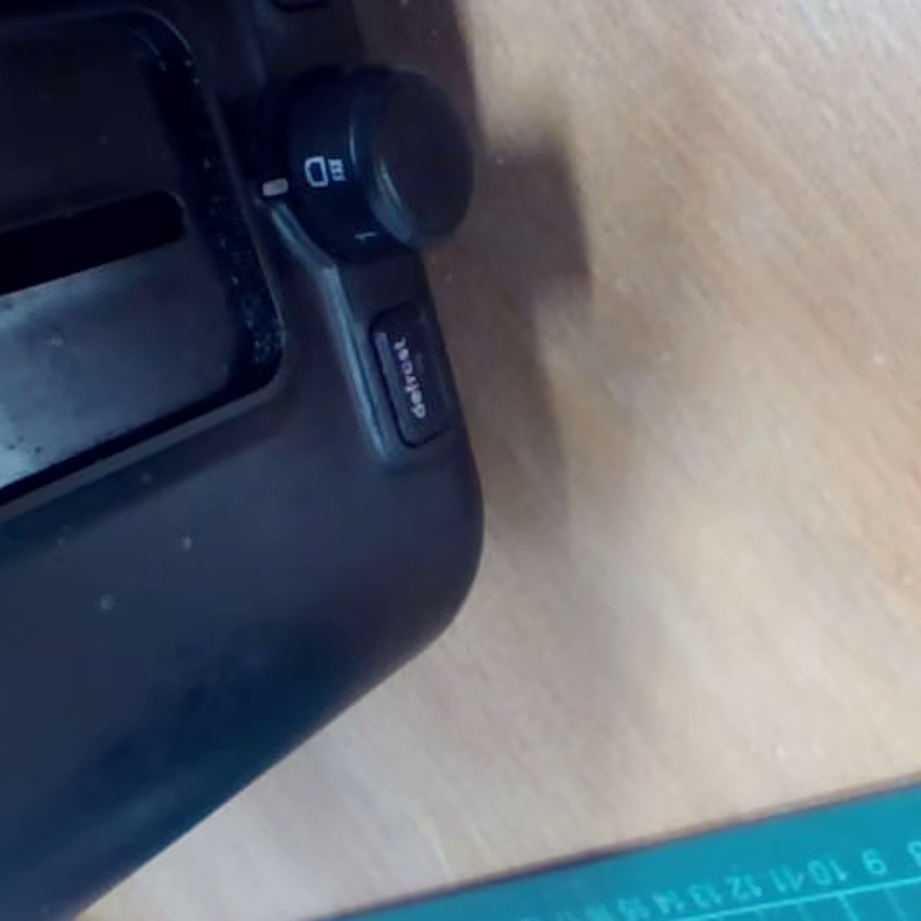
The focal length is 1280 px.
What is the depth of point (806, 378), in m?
0.296
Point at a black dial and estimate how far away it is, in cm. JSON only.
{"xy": [376, 128], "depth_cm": 24.6}
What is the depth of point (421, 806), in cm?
43.6
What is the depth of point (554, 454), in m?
0.342
